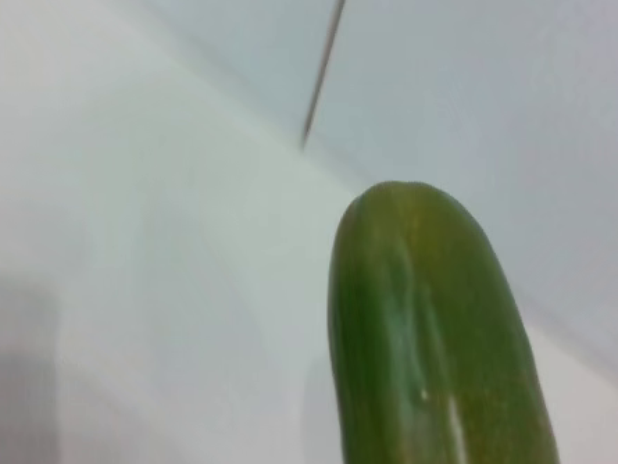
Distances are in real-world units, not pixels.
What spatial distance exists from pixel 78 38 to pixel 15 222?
12.7 centimetres

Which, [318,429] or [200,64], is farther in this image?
[200,64]

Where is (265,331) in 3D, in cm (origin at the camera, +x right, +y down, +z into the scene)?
(-1.7, 4.0, 33.9)

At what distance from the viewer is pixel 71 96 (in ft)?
1.336

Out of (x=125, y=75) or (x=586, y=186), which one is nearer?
(x=586, y=186)

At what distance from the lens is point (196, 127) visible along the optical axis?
0.406 m

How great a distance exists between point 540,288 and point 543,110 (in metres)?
0.088

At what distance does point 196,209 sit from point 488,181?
0.129 metres

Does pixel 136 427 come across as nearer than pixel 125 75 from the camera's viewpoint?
Yes

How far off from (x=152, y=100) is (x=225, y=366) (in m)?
0.153

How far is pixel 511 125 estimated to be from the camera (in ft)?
0.974

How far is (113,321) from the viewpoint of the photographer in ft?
1.085

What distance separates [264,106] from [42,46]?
0.121 metres

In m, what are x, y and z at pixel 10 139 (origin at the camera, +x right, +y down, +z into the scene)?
(-0.138, -0.043, 0.382)

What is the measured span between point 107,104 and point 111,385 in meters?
0.154

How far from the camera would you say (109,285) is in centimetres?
34.1

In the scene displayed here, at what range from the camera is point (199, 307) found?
1.118ft

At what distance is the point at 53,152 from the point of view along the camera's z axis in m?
0.382

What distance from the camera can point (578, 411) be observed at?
1.114 ft

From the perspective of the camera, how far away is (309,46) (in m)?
0.355

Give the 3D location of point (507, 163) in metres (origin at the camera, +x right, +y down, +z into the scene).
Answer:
(0.072, -0.025, 0.309)
